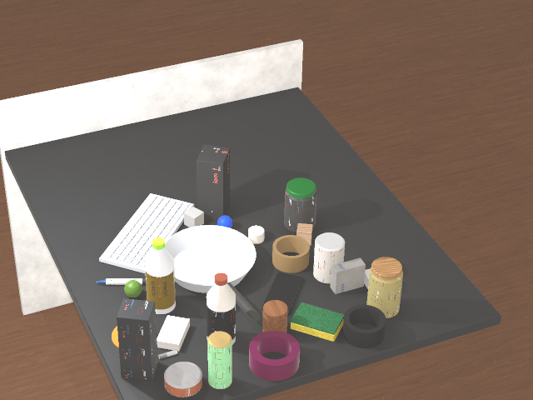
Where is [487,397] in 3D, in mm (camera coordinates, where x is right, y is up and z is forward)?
(652, -583, 3550)

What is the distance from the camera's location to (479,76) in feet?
16.586

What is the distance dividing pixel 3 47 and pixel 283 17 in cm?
124.8

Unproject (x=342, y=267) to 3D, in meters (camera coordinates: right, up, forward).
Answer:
(0.186, -0.165, 2.932)

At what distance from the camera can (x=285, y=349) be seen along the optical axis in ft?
9.112

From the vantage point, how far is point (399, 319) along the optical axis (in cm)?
289.2

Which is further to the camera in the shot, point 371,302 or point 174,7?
point 174,7

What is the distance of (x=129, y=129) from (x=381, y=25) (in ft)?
7.068

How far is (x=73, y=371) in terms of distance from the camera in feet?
11.848

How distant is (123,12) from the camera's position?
5.459 meters

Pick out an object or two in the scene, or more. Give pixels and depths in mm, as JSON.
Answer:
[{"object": "jar", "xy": [300, 203], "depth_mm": 3092}, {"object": "can", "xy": [327, 255], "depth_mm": 2936}]

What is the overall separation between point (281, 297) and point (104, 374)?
893mm

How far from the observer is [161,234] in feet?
10.224

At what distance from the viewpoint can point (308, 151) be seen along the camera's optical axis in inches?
136.49

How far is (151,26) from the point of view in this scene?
536.1 centimetres

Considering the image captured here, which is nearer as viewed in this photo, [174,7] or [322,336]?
[322,336]

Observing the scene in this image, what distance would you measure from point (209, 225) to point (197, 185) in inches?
4.44
